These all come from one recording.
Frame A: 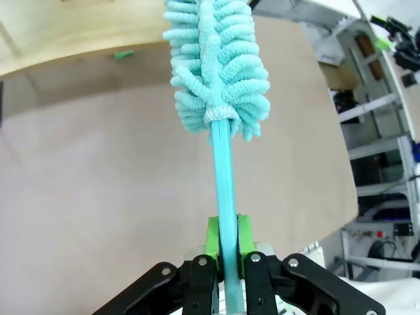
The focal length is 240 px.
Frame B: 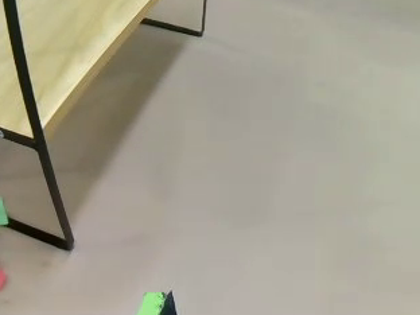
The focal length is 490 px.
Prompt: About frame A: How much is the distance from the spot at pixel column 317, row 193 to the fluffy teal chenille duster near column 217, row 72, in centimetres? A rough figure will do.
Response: A string stretched from the spot at pixel column 317, row 193 to the fluffy teal chenille duster near column 217, row 72 would measure 51 cm.

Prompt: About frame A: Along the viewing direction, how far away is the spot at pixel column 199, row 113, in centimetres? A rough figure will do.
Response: The image puts the spot at pixel column 199, row 113 at a depth of 13 cm.

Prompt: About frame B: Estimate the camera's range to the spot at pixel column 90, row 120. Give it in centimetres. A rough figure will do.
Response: The scene depth at the spot at pixel column 90, row 120 is 60 cm.

